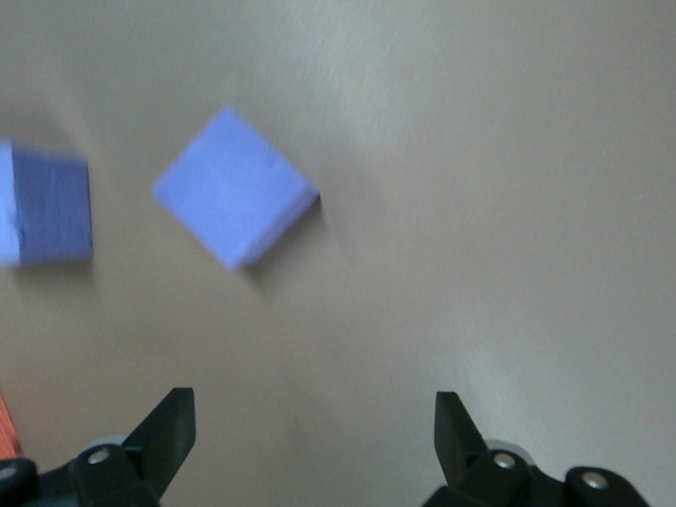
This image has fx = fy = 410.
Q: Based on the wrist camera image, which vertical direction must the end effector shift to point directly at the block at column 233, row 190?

up

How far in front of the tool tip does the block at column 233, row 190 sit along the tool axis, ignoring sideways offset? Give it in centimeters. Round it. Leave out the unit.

5

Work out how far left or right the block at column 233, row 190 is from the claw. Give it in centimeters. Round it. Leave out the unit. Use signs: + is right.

-4

